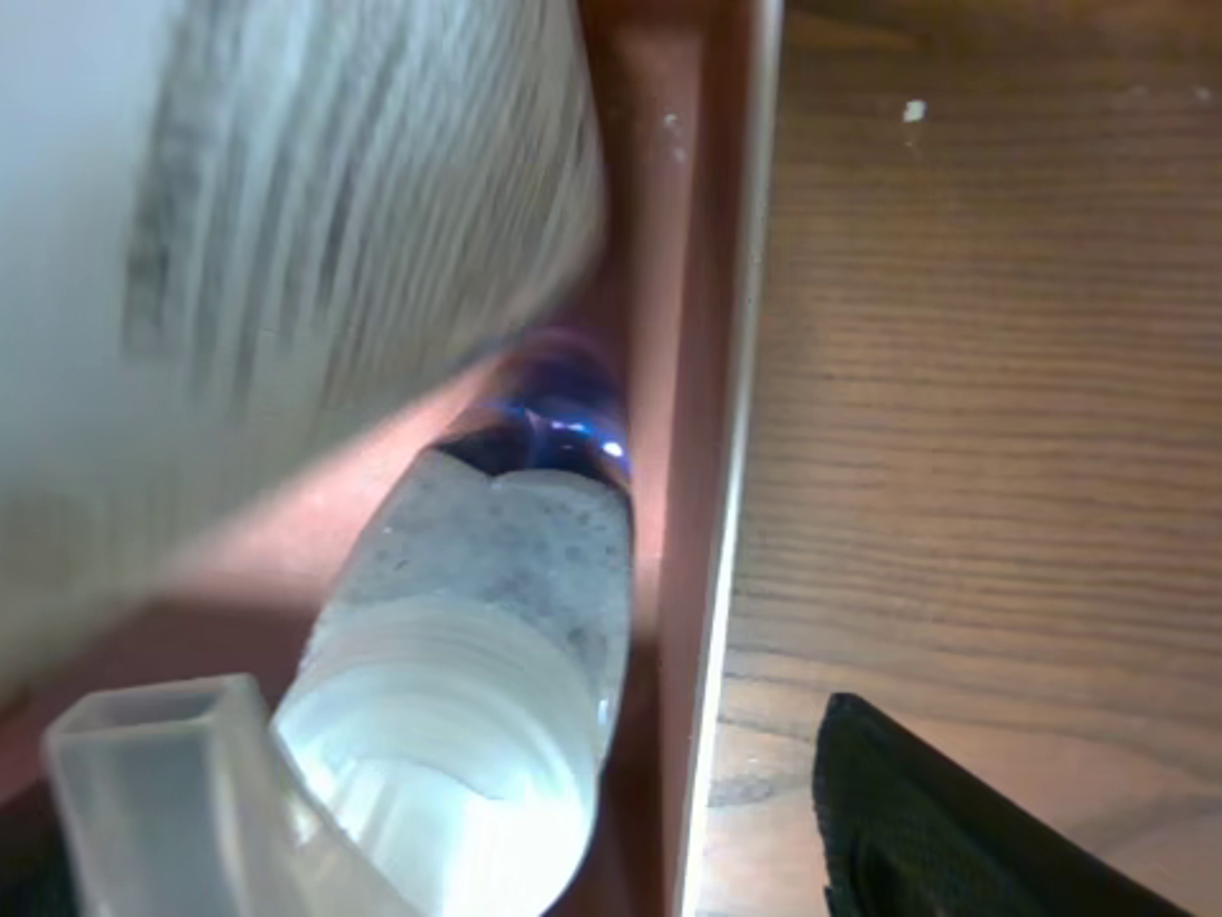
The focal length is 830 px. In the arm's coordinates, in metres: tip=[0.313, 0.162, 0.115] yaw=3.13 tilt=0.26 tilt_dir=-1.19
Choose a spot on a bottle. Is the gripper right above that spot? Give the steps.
Bottle: at (449, 711)
Spot straight below the gripper: (567, 497)
Gap right in the picture ~ -0.010 m
Gap up in the picture ~ 0.000 m
Picture right, in the arm's axes = (cos(yaw), sin(yaw)) = (cos(3.13), sin(3.13)) = (-1.000, 0.012)
Picture up, in the arm's axes = (-sin(yaw), cos(yaw)) = (-0.012, -1.000)
Move = gap right * picture right + gap up * picture up = -0.010 * (-1.000, 0.012) + 0.000 * (-0.012, -1.000) = (0.010, 0.000) m
Target = tip + move = (0.313, 0.162) + (0.010, 0.000) = (0.323, 0.162) m
Distance to move = sqrt(0.010**2 + 0.000**2) = 0.010 m
Lined up (within 0.02 m)? 0.010 < 0.02, so yes
